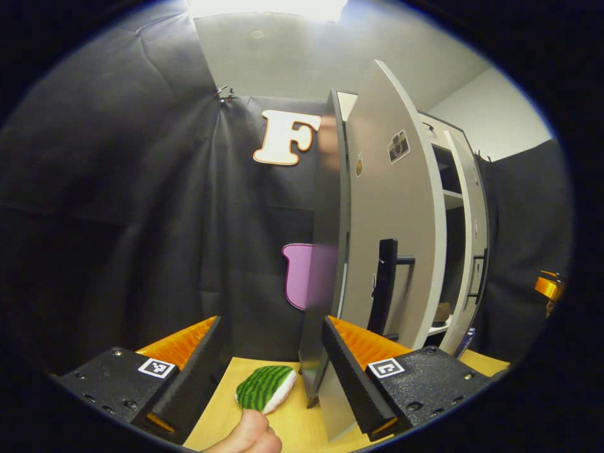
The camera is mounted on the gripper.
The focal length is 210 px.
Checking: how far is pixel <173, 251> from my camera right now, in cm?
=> about 47.7 centimetres
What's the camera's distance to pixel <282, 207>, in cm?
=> about 72.6 centimetres
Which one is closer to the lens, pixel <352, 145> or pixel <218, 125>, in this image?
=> pixel <352, 145>
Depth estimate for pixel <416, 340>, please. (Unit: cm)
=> about 13.6 centimetres
